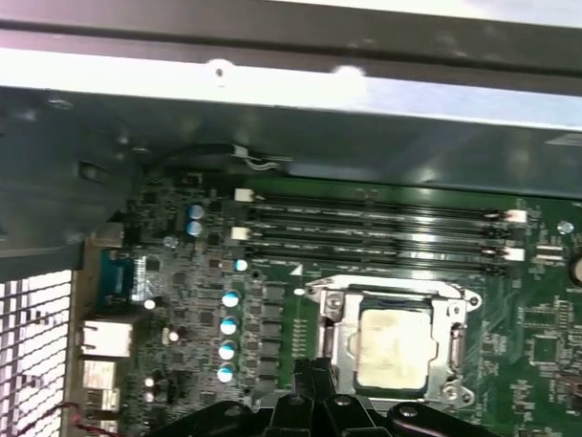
Operator: Check whether the distance from the camera to the silvery square cpu at (396, 348) is below 500 millimeters. Return a boolean.
Robot: True
Operator: Check whether the distance from the camera to the point at (177, 250) is below 480 millimeters. Return a boolean.
Robot: True
Operator: Check whether the distance from the camera to the point at (114, 131) is below 60 millimeters. Return a boolean.
Robot: False
Operator: Check whether the distance from the camera to the point at (442, 302) is below 400 millimeters. Return a boolean.
Robot: True
Operator: Check whether the distance from the camera to the point at (10, 45) is below 52 millimeters. Return a boolean.
Robot: False
Operator: Check whether the distance from the camera to the point at (532, 257) is below 90 millimeters. Return a boolean.
Robot: False
Operator: Report the depth value at the point at (107, 210).
Robot: Depth: 159 millimeters.
Operator: Distance between the point at (177, 250) and the point at (313, 85) please
Robot: approx 169 millimeters
